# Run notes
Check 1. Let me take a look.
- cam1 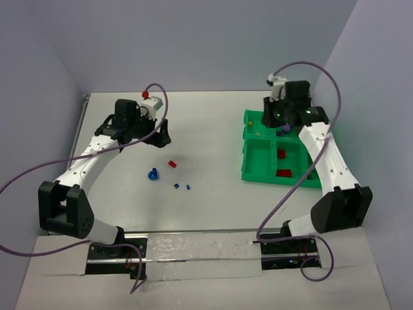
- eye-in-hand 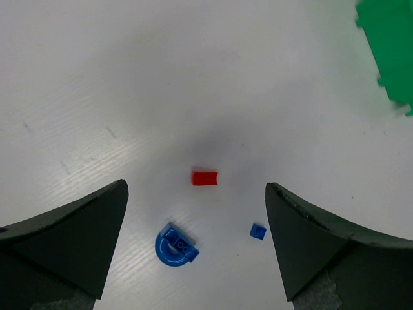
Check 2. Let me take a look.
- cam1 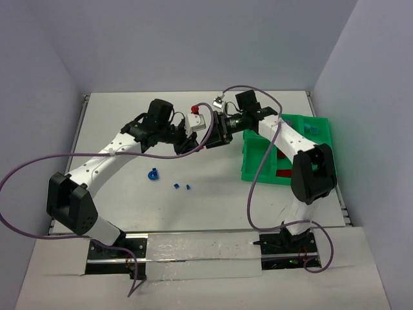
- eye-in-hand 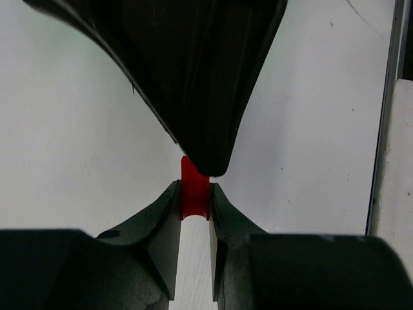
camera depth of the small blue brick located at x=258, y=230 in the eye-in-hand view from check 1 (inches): 12.7
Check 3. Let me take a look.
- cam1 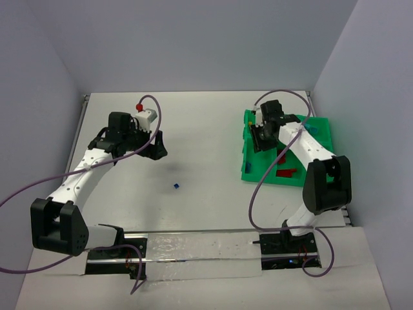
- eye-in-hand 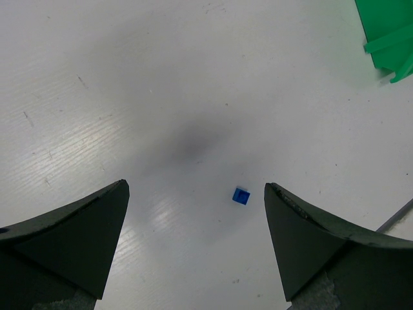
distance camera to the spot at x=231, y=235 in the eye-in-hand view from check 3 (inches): 12.5
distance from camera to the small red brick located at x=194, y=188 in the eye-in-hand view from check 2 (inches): 5.3
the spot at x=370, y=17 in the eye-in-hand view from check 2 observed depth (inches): 15.0
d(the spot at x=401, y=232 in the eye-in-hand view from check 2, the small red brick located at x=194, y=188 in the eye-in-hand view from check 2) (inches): 13.7
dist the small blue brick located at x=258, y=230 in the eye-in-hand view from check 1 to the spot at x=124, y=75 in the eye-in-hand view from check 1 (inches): 9.9
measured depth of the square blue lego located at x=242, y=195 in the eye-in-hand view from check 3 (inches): 12.2
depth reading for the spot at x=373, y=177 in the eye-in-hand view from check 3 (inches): 14.7
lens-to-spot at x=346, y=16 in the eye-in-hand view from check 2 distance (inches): 14.9
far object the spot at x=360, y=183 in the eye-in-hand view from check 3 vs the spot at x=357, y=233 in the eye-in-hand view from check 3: spot at x=360, y=183 in the eye-in-hand view from check 3
